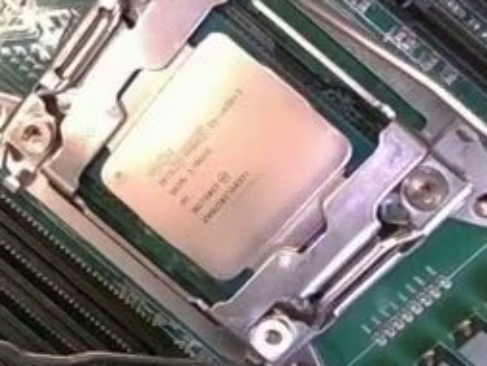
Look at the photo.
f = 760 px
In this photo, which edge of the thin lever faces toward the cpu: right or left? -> left
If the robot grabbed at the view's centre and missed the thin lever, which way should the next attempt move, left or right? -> right
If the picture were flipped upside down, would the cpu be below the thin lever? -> no
